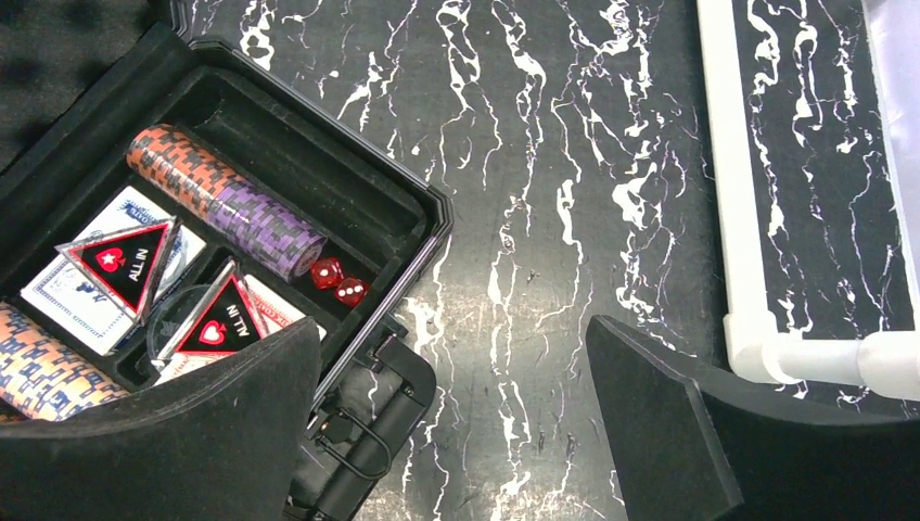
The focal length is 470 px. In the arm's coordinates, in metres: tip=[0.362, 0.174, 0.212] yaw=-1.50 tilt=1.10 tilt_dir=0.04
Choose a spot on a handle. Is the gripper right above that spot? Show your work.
Handle: pixel (368, 455)
Where the gripper would land: (438, 352)
Offset right in the image: about -0.045 m
Offset up in the image: about -0.066 m
Image right, in the arm's axes = (cos(yaw), sin(yaw)) = (cos(-1.50), sin(-1.50)) = (0.071, -0.997)
Image up, in the arm's axes = (-sin(yaw), cos(yaw)) = (0.997, 0.071)
Move = offset right * image right + offset up * image up = -0.045 * (0.071, -0.997) + (-0.066) * (0.997, 0.071) = (-0.069, 0.040) m
Goal = tip + move = (0.362, 0.174) + (-0.069, 0.040) = (0.293, 0.214) m
Length of the move = sqrt((-0.069)^2 + 0.040^2) = 0.080 m
Lined up (within 0.02 m)? 0.080 >= 0.02, so no
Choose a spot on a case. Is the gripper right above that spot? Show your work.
Case: pixel (272, 118)
Where the gripper would land: (438, 352)
Offset right in the image: about -0.117 m
Offset up in the image: about 0.159 m
Image right, in the arm's axes = (cos(yaw), sin(yaw)) = (cos(-1.50), sin(-1.50)) = (0.071, -0.997)
Image up, in the arm's axes = (-sin(yaw), cos(yaw)) = (0.997, 0.071)
Move = offset right * image right + offset up * image up = -0.117 * (0.071, -0.997) + 0.159 * (0.997, 0.071) = (0.150, 0.128) m
Goal = tip + move = (0.362, 0.174) + (0.150, 0.128) = (0.512, 0.302) m
Length of the move = sqrt(0.150^2 + 0.128^2) = 0.197 m
Lined up (within 0.02 m)? 0.197 >= 0.02, so no
